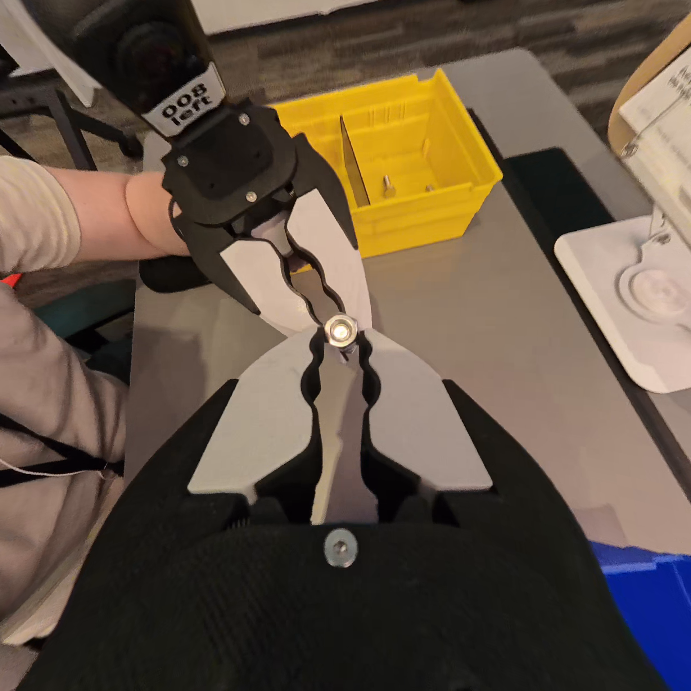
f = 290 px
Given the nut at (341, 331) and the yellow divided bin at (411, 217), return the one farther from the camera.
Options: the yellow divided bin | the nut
the yellow divided bin

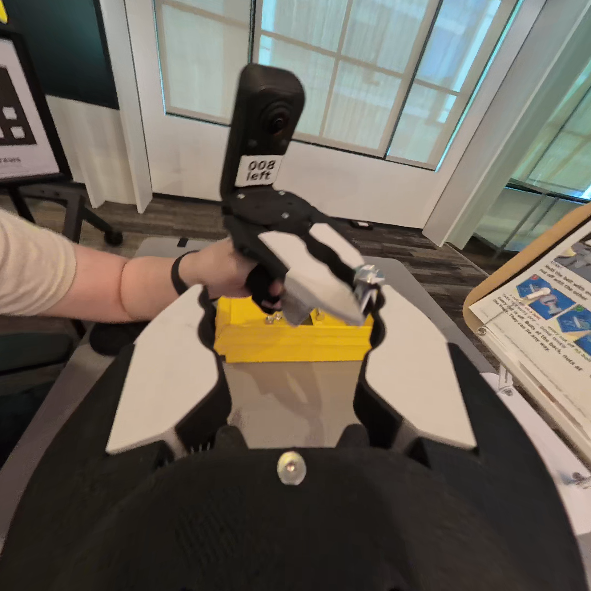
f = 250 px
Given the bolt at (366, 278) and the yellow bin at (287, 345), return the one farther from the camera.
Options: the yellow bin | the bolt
the yellow bin

